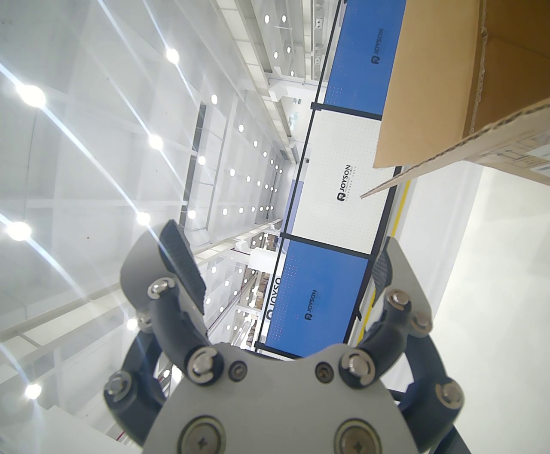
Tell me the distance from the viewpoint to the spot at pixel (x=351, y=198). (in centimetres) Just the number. 225.4
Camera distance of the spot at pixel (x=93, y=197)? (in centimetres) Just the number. 543.4
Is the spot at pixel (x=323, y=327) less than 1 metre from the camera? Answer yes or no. no
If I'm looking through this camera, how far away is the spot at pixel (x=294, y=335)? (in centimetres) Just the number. 249.4
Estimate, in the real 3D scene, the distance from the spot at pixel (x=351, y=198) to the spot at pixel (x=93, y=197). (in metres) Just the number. 6.774
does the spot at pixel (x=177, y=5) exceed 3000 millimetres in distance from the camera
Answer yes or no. yes
